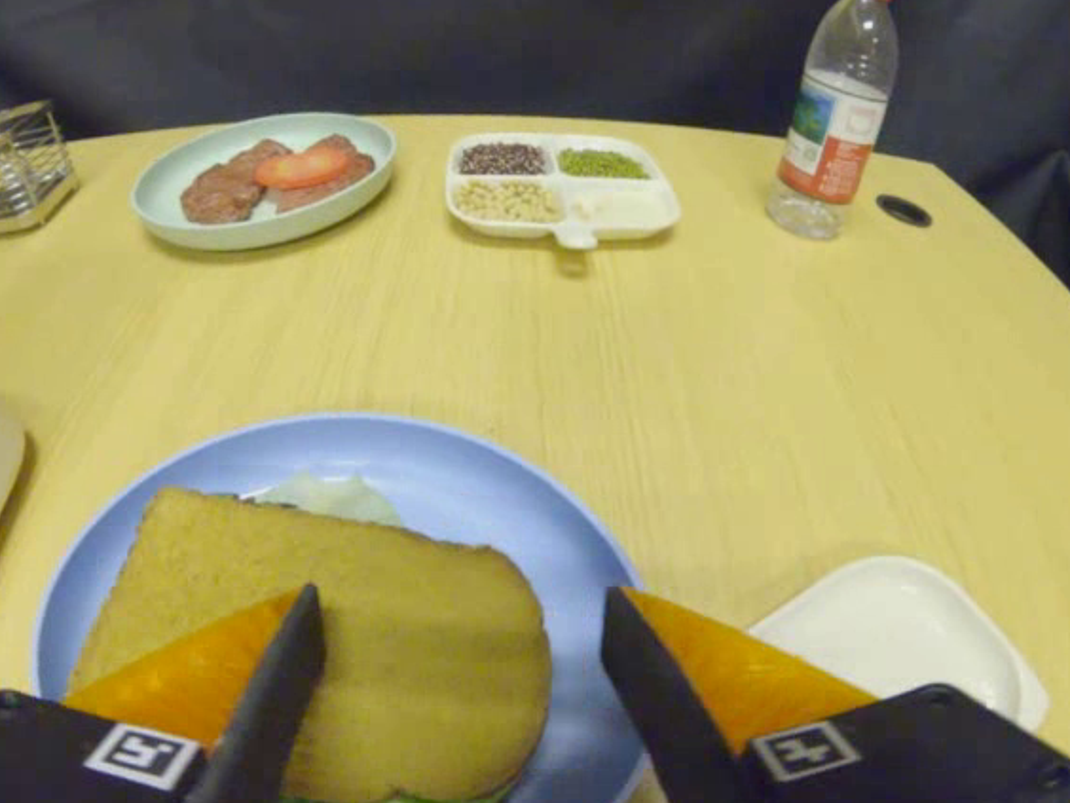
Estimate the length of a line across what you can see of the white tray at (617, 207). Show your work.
True span ≈ 16.8 cm
Edge pixels: (445, 185), (677, 194)
Span in pixels = √((677 - 445)² + (194 - 185)²) = 232 px
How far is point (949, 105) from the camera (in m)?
0.608
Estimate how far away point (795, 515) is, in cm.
21.9
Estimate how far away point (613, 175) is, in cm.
44.1
